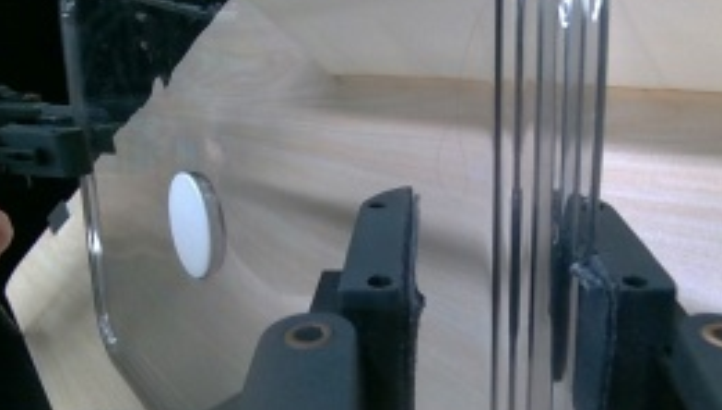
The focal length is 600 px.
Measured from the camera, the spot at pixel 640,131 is 8 inches away.
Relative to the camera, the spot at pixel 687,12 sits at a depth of 6 inches.
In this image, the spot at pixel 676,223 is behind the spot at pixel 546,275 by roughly 3 inches.
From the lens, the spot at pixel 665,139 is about 7 inches away.
